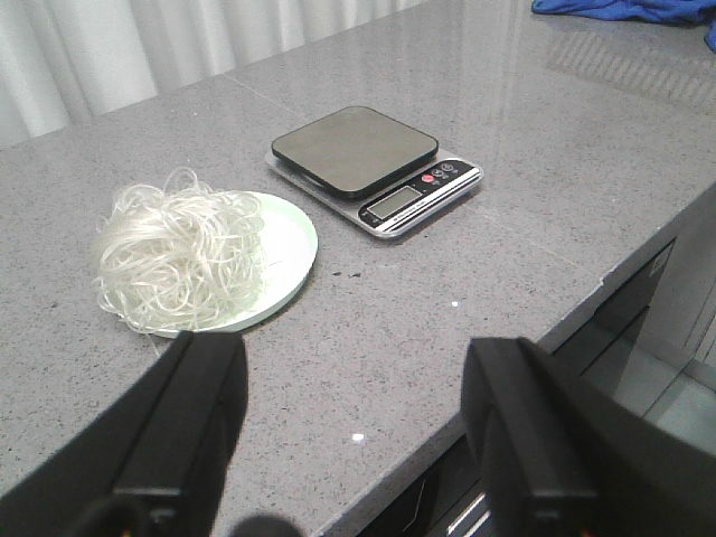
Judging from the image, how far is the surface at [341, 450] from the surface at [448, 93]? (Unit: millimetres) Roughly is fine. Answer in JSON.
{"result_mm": 532}
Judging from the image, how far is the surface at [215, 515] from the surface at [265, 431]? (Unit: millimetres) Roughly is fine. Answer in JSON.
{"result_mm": 287}
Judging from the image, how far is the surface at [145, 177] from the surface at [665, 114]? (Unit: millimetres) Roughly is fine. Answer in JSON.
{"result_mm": 611}
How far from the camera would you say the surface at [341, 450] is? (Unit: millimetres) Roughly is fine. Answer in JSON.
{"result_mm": 351}
